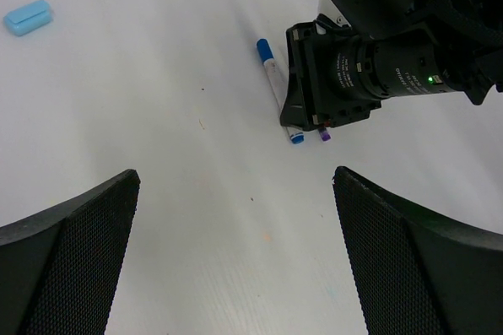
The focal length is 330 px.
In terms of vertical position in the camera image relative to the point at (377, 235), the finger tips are further up.
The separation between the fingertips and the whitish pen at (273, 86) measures 27.9 centimetres.
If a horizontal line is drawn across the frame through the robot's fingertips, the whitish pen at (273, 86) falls above it.
